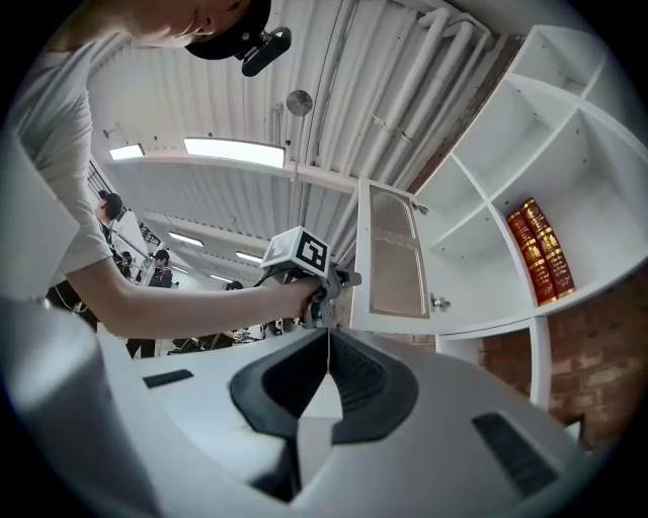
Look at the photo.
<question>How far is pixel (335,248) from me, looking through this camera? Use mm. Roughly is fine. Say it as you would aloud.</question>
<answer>Two thousand five hundred thirty-one millimetres.</answer>
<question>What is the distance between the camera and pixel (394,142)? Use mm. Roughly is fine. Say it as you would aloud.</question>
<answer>One thousand six millimetres.</answer>
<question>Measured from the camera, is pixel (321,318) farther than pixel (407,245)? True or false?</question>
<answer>False.</answer>
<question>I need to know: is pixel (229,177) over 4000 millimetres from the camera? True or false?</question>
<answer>False.</answer>
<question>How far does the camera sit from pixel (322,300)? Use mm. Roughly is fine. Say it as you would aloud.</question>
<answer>Two hundred thirty-five millimetres.</answer>
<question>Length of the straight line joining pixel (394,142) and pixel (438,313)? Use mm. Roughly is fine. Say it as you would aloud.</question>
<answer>One thousand two hundred fifty-three millimetres.</answer>
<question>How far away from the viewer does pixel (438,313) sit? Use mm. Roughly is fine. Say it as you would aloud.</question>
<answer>Four hundred thirteen millimetres.</answer>
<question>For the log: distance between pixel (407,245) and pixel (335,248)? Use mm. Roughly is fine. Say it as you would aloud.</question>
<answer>Two thousand eighteen millimetres.</answer>
